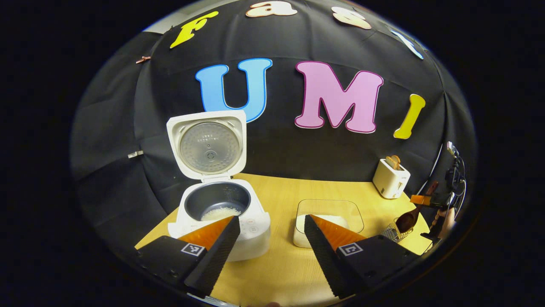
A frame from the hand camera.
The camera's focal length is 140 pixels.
Pixel (x=217, y=110) vs the rice cooker at (x=219, y=209): how much deeper into the scene is the first?
Answer: 0.075 meters
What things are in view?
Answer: An open white rice cooker, a clear container, a white toaster, a wooden table, colourful letters on a black cloth, and two gripper fingers.
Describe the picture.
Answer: A fisheye view shows a gripper's two fingers reaching over a wooden table with an open rice cooker, a clear container and a toaster, in front of a black cloth with colourful letters.
Give me the direct distance from the point at (x=281, y=196) to the rice cooker at (x=219, y=209).
Answer: 0.281 meters
